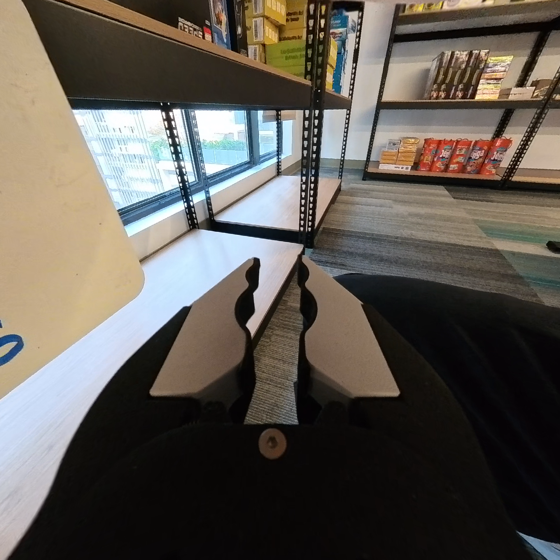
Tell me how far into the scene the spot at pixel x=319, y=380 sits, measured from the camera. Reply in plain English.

Looking through the camera, the spot at pixel x=319, y=380 is about 68 mm away.

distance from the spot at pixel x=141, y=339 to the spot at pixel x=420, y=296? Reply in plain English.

The spot at pixel x=141, y=339 and the spot at pixel x=420, y=296 sit about 665 mm from each other.

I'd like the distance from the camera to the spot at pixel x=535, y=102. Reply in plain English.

Measured from the camera, the spot at pixel x=535, y=102 is 1786 mm away.

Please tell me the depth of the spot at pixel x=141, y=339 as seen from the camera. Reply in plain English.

The spot at pixel x=141, y=339 is at a depth of 638 mm.

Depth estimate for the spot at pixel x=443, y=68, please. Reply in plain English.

The distance between the lens and the spot at pixel x=443, y=68 is 1888 mm.

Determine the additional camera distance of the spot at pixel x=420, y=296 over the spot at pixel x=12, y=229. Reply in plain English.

Behind the spot at pixel x=12, y=229, at a greater camera distance, sits the spot at pixel x=420, y=296, by 125 mm.

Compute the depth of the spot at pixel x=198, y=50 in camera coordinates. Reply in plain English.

In this image, the depth of the spot at pixel x=198, y=50 is roughly 282 mm.

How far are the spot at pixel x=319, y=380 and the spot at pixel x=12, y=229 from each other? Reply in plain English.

From the spot at pixel x=319, y=380 to the spot at pixel x=12, y=229 it is 214 mm.

